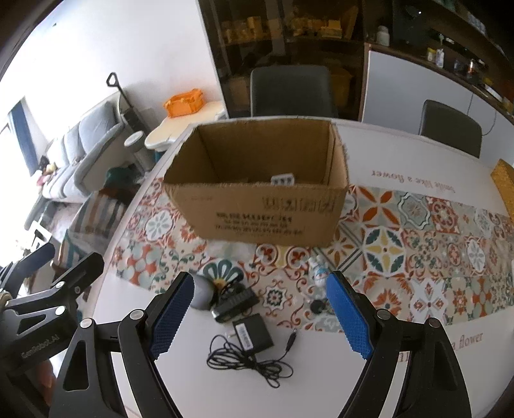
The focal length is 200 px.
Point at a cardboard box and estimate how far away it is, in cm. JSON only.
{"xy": [218, 177], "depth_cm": 41.5}
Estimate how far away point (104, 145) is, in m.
1.289
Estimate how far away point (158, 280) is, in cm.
32.2
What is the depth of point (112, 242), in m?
0.387
